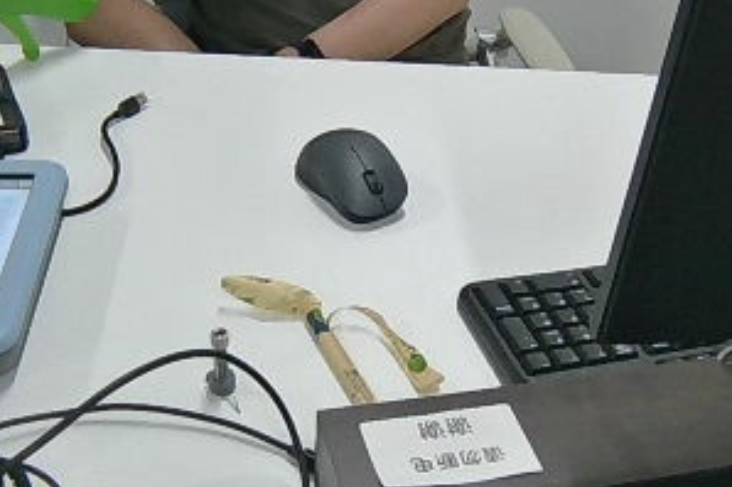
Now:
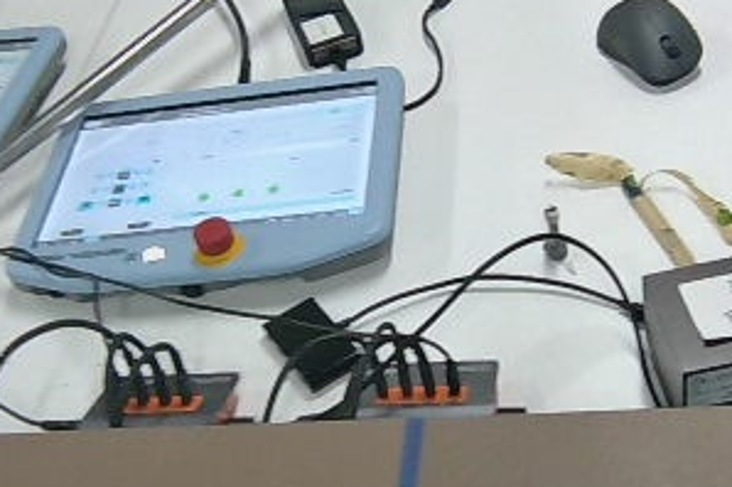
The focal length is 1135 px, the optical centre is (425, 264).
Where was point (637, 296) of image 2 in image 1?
[309, 440]
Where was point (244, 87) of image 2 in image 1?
out of view
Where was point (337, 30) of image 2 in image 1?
out of view
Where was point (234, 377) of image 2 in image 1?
out of view
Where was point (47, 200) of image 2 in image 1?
out of view
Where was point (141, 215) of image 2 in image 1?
out of view
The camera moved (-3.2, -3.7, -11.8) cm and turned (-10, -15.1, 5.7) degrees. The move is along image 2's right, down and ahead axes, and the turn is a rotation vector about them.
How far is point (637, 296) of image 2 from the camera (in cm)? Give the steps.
In image 1: (309, 440)
Lens distortion: small
Corrected for the turn = (309, 440) rotated by (10, 15.1, -5.7) degrees = (618, 236)
Parallax in y = 236 - 296 = -60 px
Pixels from centre = 236 - 264 = -28 px
Depth = (focal length · move down - pixels from centre · move ahead) / parallax = (1135 · (-3.7) - (-28) · (-11.8)) / (-60) = (-4199.5 - 330.4) / (-60) = -4529.9 / (-60) = 75.5 cm
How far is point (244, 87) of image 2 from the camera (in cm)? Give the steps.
In image 1: out of view, so can't triangulate
Estimated depth ≈ 96.1 cm
